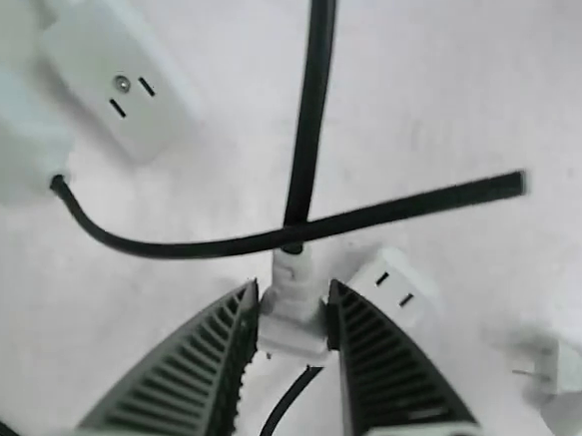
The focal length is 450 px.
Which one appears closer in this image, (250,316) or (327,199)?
(250,316)

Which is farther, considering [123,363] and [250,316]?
[123,363]

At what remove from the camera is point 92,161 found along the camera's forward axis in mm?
176

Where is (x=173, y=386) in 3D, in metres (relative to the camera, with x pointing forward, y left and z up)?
(0.088, 0.023, -0.033)

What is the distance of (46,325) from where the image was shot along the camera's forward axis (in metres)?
0.20

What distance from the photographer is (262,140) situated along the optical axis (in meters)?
0.17

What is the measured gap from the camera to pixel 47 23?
0.519 ft

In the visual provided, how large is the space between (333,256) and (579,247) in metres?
0.10

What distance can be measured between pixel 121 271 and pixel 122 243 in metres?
0.02

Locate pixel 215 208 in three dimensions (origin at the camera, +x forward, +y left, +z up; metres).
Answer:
(0.184, 0.031, 0.004)

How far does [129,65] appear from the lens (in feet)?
0.52

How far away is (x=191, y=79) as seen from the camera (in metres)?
0.17

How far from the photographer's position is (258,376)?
0.21 meters

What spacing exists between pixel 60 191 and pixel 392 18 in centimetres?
13.8

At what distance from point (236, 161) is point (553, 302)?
0.501 ft

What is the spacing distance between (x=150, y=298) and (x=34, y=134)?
3.17 inches

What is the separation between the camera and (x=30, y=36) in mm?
159

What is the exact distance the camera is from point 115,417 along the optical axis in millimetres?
80

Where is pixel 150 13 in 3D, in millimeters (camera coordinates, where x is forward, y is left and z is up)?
(157, 49, 71)
